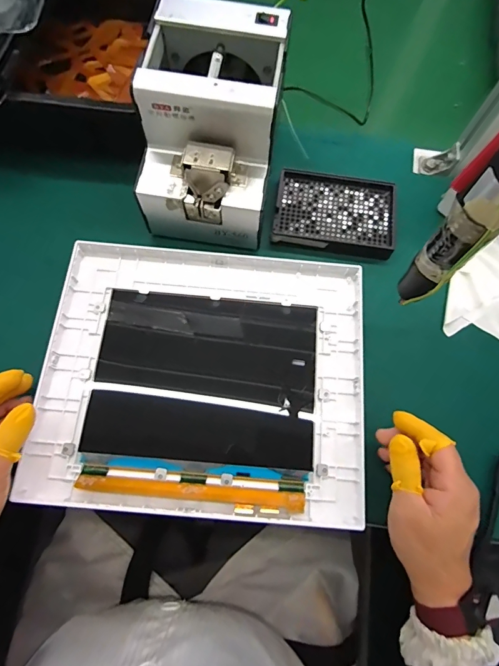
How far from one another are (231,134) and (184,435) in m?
0.936

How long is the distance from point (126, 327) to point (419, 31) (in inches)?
41.12

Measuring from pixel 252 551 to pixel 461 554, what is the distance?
284 mm

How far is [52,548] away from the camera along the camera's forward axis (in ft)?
1.805

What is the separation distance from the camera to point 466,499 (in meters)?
0.297

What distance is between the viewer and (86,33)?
1.781 feet

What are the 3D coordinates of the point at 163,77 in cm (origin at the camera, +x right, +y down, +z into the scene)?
(-7.3, -21.6, 32.4)

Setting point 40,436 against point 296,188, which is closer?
point 40,436

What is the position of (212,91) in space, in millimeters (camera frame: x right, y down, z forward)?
(-31, -203, 321)

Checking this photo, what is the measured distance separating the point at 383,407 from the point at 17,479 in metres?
0.349

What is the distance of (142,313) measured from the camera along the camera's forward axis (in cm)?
119.0

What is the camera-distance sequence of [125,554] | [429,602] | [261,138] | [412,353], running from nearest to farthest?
[429,602]
[261,138]
[412,353]
[125,554]

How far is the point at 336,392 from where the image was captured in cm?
38.1

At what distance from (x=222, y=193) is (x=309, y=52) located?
1.890 ft

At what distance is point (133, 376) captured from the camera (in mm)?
1412

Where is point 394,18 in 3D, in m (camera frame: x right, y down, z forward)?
(0.263, -0.571, 0.687)

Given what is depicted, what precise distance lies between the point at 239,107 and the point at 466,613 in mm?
439

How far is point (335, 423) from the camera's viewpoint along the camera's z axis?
37.3 centimetres

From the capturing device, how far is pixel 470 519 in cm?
29.6

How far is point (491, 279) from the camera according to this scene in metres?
0.425

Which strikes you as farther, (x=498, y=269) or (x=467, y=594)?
(x=498, y=269)

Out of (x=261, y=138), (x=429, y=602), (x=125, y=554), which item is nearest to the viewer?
(x=429, y=602)

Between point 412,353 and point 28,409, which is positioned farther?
point 412,353
